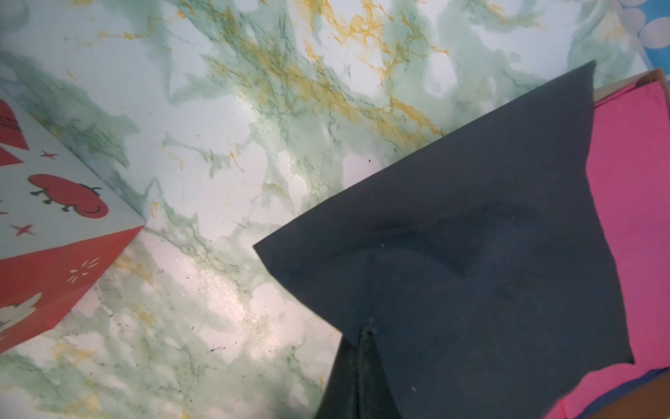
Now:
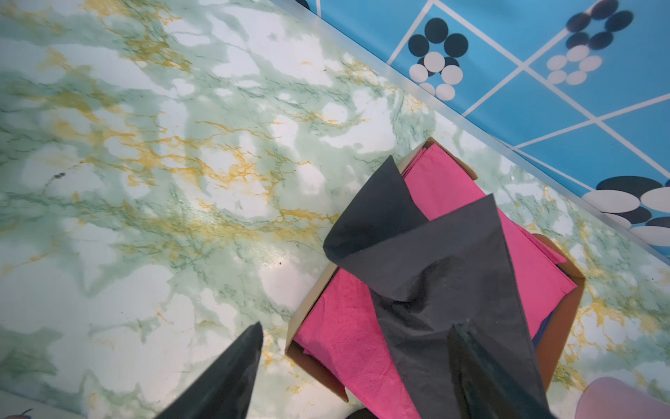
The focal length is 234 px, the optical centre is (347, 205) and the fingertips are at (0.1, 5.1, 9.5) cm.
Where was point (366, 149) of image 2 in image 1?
[523, 66]
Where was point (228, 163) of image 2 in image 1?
[353, 11]
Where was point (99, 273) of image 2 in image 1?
[186, 82]
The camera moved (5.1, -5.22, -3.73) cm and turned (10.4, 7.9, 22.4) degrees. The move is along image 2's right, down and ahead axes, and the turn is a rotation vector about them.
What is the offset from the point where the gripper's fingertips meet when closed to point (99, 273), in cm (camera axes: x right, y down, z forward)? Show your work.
Match in image 1: (186, 82)
Lens distortion: small, but non-square pixels can throw off triangulation
Depth by eye ≈ 19.9 cm
Right of the camera ≈ -21.2 cm
Down from the camera ≈ 5.4 cm
Offset = (right, down, depth) − fingertips = (-21.2, 5.4, 19.9) − (0.1, 5.1, 9.5) = (-21.3, 0.3, 10.4) cm
Between the fingers? no
